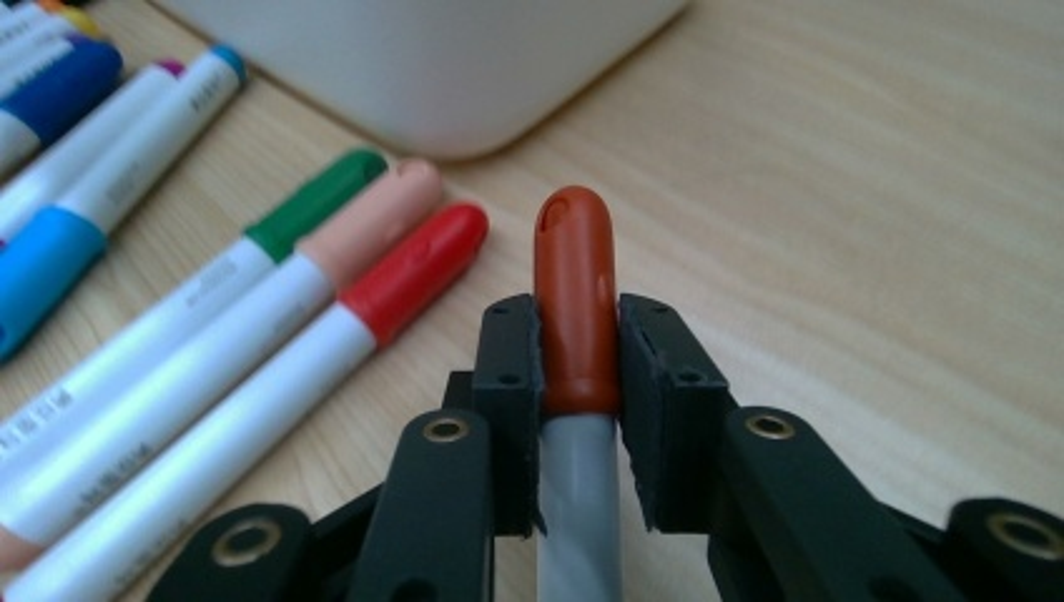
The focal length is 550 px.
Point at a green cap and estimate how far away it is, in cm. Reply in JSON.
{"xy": [322, 194], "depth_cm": 15.6}
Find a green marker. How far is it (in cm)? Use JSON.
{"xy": [166, 324], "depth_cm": 13.4}
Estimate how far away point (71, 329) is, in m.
0.151
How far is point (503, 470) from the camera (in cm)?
7.3
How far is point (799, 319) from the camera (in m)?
0.146
